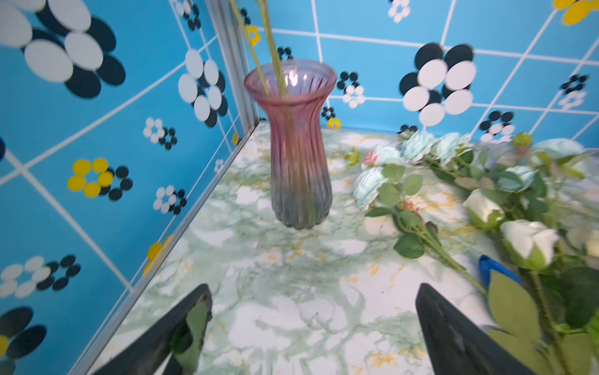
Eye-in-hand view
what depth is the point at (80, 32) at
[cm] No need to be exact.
24 cm
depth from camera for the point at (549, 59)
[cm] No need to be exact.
41 cm
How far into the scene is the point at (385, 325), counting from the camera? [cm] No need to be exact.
26 cm
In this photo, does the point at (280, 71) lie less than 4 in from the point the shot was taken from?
no
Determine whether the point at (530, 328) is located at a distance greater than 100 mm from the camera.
yes
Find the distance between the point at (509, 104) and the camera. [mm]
469 mm
